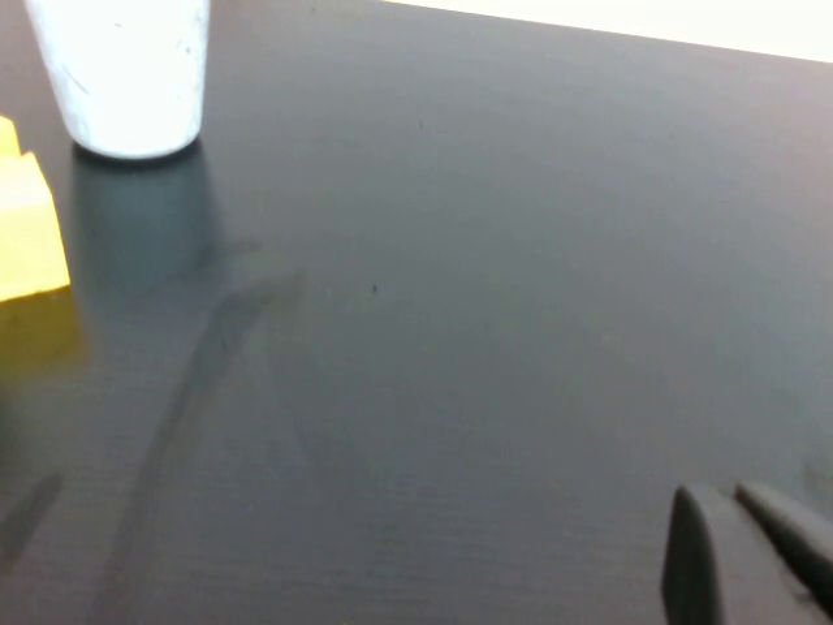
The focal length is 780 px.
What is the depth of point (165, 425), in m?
0.24
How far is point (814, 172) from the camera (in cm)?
43.6
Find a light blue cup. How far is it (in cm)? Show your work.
Location: (124, 72)
Opposite edges: (50, 80), (204, 80)
Size in pixels = 204 − 50 = 154 px
Actual size ≈ 6.5 cm
Depth = focal length × actual size / size in pixels = 780 × 6.5 / 154 = 32.9 cm
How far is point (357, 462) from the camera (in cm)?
24.3
